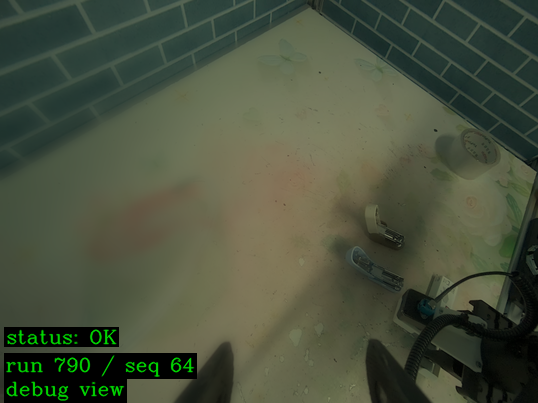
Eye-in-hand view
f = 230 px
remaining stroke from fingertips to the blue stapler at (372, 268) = 9 in
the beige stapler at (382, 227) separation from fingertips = 13 in
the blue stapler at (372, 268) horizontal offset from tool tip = Right 5 in
